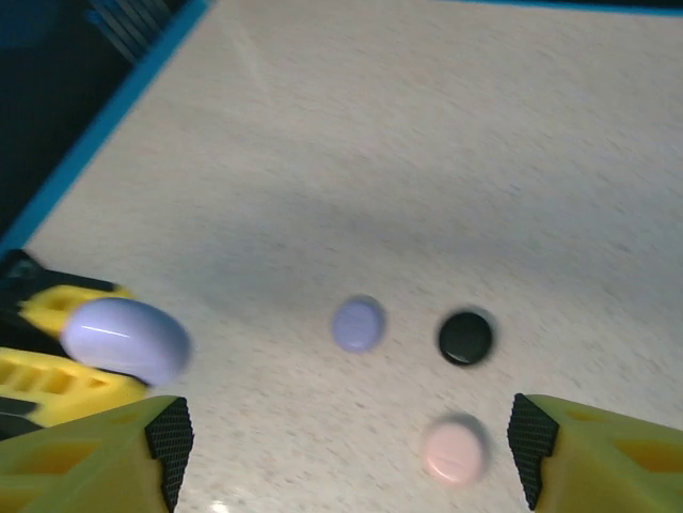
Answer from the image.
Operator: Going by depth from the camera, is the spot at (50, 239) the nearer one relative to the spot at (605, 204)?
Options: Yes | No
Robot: No
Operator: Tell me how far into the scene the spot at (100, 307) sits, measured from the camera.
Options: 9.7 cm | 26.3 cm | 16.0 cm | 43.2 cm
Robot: 16.0 cm
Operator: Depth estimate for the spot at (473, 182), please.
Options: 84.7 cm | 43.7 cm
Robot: 43.7 cm
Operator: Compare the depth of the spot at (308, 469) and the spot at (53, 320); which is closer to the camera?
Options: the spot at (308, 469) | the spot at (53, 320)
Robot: the spot at (53, 320)
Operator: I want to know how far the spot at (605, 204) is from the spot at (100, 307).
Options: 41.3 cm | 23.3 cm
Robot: 41.3 cm
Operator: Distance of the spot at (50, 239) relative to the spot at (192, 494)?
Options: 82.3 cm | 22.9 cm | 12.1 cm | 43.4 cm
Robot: 43.4 cm
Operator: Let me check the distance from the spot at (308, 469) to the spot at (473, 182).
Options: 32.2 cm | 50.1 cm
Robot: 32.2 cm
